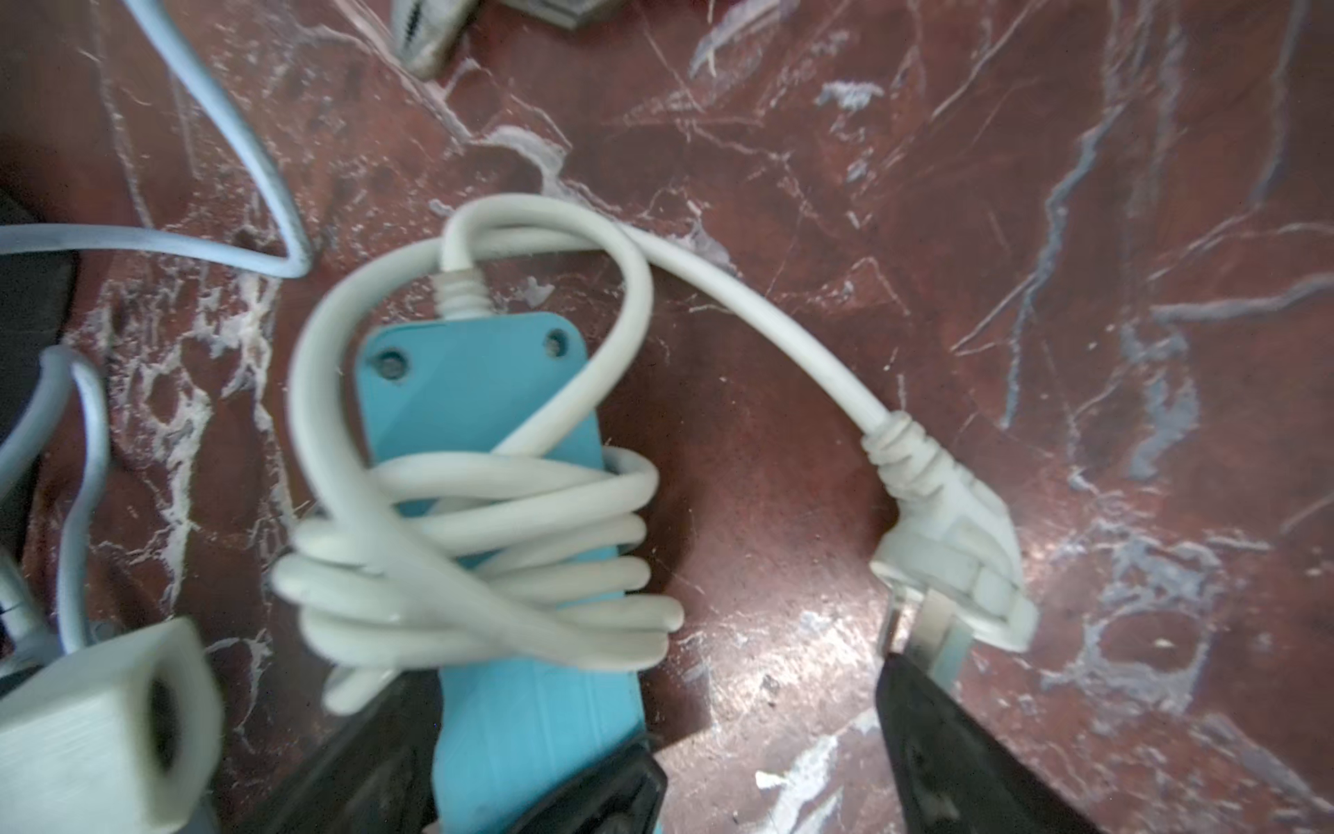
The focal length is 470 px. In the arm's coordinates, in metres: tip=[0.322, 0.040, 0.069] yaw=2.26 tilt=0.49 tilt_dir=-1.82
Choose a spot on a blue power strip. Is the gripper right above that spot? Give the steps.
Blue power strip: at (499, 433)
Where the gripper would land: (713, 565)
Gap right in the image ≈ -0.038 m
Gap up in the image ≈ 0.045 m
Image right, in the arm's axes = (cos(yaw), sin(yaw)) = (cos(2.26), sin(2.26)) = (-0.636, 0.772)
Image up, in the arm's axes = (-sin(yaw), cos(yaw)) = (-0.772, -0.636)
Move = gap right · image right + gap up · image up = -0.038 · (-0.636, 0.772) + 0.045 · (-0.772, -0.636) = (-0.011, -0.058) m
New position = tip + move = (0.322, 0.040) + (-0.011, -0.058) = (0.311, -0.018) m
Distance to move = √((-0.011)² + (-0.058)²) = 0.059 m
Lined up (within 0.02 m)? 0.059 ≥ 0.02, so no
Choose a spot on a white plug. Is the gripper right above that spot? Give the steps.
White plug: at (953, 549)
Where the gripper would land: (713, 565)
Gap right in the image ≈ 0.061 m
Gap up in the image ≈ 0.020 m
Image right, in the arm's axes = (cos(yaw), sin(yaw)) = (cos(2.26), sin(2.26)) = (-0.636, 0.772)
Image up, in the arm's axes = (-sin(yaw), cos(yaw)) = (-0.772, -0.636)
Move = gap right · image right + gap up · image up = 0.061 · (-0.636, 0.772) + 0.020 · (-0.772, -0.636) = (-0.054, 0.034) m
New position = tip + move = (0.322, 0.040) + (-0.054, 0.034) = (0.268, 0.074) m
Distance to move = √((-0.054)² + 0.034²) = 0.064 m
Lined up (within 0.02 m)? 0.064 ≥ 0.02, so no
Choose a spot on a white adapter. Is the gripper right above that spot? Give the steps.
White adapter: at (102, 729)
Where the gripper would land: (713, 565)
Gap right in the image ≈ -0.093 m
Gap up in the image ≈ -0.003 m
Image right, in the arm's axes = (cos(yaw), sin(yaw)) = (cos(2.26), sin(2.26)) = (-0.636, 0.772)
Image up, in the arm's axes = (-sin(yaw), cos(yaw)) = (-0.772, -0.636)
Move = gap right · image right + gap up · image up = -0.093 · (-0.636, 0.772) + (-0.003) · (-0.772, -0.636) = (0.061, -0.070) m
New position = tip + move = (0.322, 0.040) + (0.061, -0.070) = (0.383, -0.030) m
Distance to move = √(0.061² + (-0.070)²) = 0.093 m
Lined up (within 0.02 m)? 0.093 ≥ 0.02, so no
